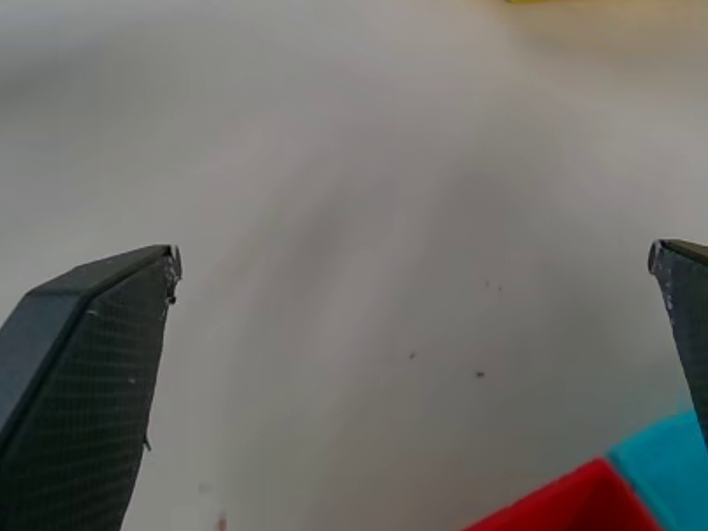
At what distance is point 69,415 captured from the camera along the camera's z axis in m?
0.069

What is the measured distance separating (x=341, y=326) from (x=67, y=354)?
12.7 centimetres

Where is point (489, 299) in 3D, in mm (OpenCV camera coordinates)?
(39, 10, 200)

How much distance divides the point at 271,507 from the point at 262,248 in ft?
0.258

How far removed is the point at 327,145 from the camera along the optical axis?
0.796ft

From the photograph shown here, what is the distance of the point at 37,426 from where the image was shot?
6.3 centimetres

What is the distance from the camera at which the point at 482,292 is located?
0.202 metres

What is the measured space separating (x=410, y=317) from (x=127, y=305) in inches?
4.67

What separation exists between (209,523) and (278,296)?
0.212 ft

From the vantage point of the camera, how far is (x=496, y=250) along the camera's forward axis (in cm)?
21.3

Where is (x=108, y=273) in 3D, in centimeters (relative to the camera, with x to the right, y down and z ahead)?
(-2.9, 0.1, 8.5)

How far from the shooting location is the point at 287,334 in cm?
19.0

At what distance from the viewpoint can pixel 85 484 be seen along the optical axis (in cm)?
7.2

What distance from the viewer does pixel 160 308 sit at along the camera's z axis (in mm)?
98

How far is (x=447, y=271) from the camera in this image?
0.679 feet

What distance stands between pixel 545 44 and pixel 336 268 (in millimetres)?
159

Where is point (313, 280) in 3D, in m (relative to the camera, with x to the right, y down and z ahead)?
(-0.012, 0.004, 0.202)

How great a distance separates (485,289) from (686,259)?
11.0 cm
